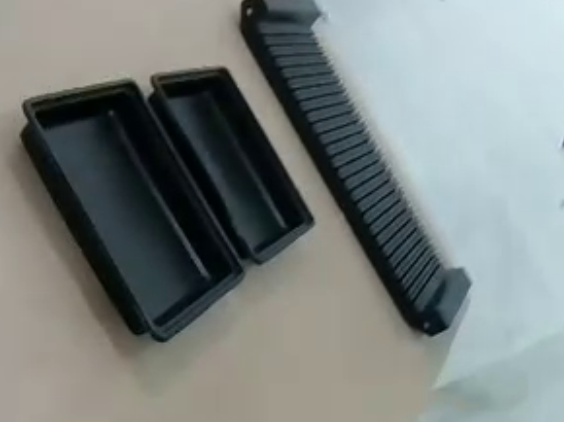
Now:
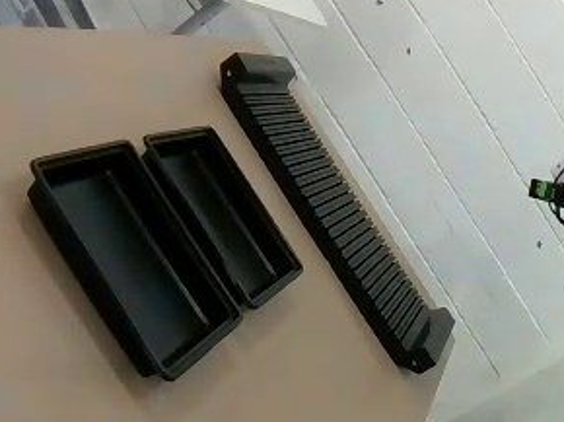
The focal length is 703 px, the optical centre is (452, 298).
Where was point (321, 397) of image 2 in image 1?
[326, 359]
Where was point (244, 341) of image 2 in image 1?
[246, 297]
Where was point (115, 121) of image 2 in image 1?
[120, 60]
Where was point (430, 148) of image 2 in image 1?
[458, 98]
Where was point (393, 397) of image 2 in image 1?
[402, 362]
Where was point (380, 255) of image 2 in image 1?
[398, 209]
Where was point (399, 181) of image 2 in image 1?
[424, 130]
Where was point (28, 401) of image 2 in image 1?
[5, 363]
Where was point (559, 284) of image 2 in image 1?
out of view
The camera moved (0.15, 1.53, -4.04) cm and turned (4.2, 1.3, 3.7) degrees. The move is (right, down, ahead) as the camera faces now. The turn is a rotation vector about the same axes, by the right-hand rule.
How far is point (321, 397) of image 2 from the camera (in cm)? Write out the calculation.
Same point in image 1: (326, 359)
Lens distortion: small
Without the rotation = (326, 359) rotated by (-4.2, -1.3, -3.7) degrees = (314, 420)
Parallax in y = 420 - 397 = 23 px
Pixels from centre = 420 - 298 = 122 px
Depth = (focal length * move down - pixels from centre * move ahead) / parallax = (703 * 1.53 - 122 * (-4.04)) / 23 = (1075.59 - (-492.88)) / 23 = 1568.47 / 23 = 68.2 cm
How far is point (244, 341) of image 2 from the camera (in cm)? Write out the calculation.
Same point in image 1: (246, 297)
Lens distortion: too large to triangulate
Depth: about 62.0 cm
